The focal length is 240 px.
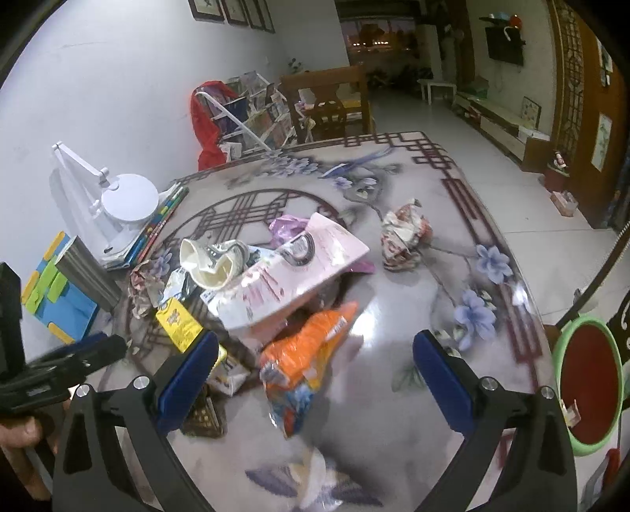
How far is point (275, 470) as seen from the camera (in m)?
0.167

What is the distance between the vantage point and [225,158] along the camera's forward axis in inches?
39.42

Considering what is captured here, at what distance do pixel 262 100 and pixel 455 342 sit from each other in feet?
5.499

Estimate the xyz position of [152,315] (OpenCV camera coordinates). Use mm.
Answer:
(-273, 84, 335)

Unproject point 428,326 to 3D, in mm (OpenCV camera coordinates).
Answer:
(121, 65, 234)

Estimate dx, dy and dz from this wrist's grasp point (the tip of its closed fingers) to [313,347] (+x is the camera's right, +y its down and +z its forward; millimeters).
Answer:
(-2, 31, 63)

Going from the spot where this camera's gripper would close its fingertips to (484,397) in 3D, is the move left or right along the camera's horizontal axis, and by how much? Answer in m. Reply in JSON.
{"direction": "right", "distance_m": 0.055}

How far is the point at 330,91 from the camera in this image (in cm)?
92.2

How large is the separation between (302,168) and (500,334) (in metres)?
0.507

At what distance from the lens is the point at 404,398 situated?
19.2cm

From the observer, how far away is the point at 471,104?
2.159 m

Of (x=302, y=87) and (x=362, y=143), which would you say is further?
(x=302, y=87)

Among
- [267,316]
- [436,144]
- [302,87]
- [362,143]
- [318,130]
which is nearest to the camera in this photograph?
[267,316]

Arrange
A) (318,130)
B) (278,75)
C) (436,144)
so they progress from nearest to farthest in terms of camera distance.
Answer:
(436,144) < (318,130) < (278,75)

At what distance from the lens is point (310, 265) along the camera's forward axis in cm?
21.4

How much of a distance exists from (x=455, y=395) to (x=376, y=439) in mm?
155

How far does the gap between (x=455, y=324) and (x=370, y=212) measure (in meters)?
0.221

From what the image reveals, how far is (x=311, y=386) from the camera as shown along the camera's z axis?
17.4cm

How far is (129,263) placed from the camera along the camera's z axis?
421 millimetres

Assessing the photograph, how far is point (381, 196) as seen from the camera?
397 millimetres

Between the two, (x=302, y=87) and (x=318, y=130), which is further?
(x=318, y=130)

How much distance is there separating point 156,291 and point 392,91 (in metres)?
5.809

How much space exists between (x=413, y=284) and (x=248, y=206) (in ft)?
1.168

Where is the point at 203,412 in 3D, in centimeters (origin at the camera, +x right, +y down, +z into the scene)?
(-11.4, 15.1, 19.6)

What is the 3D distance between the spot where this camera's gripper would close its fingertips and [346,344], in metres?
0.128

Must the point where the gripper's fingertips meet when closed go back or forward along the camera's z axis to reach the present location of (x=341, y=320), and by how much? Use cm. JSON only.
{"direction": "forward", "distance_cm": 9.0}

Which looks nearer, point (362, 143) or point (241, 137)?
point (362, 143)
